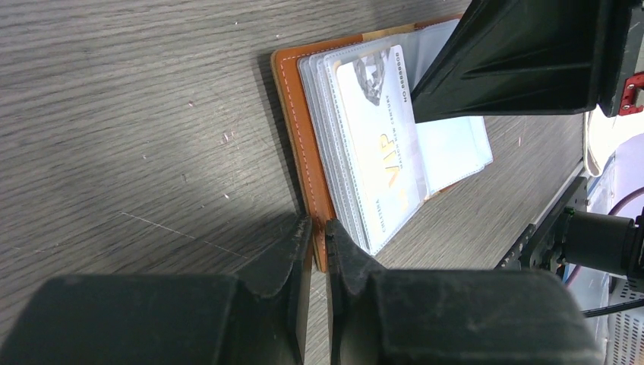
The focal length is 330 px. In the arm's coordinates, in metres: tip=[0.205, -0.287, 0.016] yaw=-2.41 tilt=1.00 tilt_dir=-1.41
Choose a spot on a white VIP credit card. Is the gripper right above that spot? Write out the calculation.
White VIP credit card: at (372, 77)
Spot straight below the gripper: (308, 222)
Gap right in the image ~ 0.021 m
Gap up in the image ~ 0.066 m
Image right, in the arm's axes = (cos(yaw), sin(yaw)) = (cos(-2.41), sin(-2.41)) = (-0.744, -0.668)
Image up, in the arm's axes = (-sin(yaw), cos(yaw)) = (0.668, -0.744)
Move = gap right * image right + gap up * image up = 0.021 * (-0.744, -0.668) + 0.066 * (0.668, -0.744) = (0.028, -0.063) m
New position = tip + move = (0.205, -0.287) + (0.028, -0.063) = (0.233, -0.350) m
Length of the move = sqrt(0.028**2 + (-0.063)**2) = 0.069 m
Lined up (within 0.02 m)? 0.069 >= 0.02, so no
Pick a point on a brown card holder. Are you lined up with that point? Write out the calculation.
Brown card holder: at (285, 57)
Spot straight below the gripper: (308, 222)
Gap right in the image ~ -0.019 m
Gap up in the image ~ 0.069 m
Image right, in the arm's axes = (cos(yaw), sin(yaw)) = (cos(-2.41), sin(-2.41)) = (-0.744, -0.668)
Image up, in the arm's axes = (-sin(yaw), cos(yaw)) = (0.668, -0.744)
Move = gap right * image right + gap up * image up = -0.019 * (-0.744, -0.668) + 0.069 * (0.668, -0.744) = (0.060, -0.039) m
New position = tip + move = (0.205, -0.287) + (0.060, -0.039) = (0.265, -0.326) m
Length of the move = sqrt(0.060**2 + (-0.039)**2) = 0.072 m
Lined up (within 0.02 m)? 0.072 >= 0.02, so no
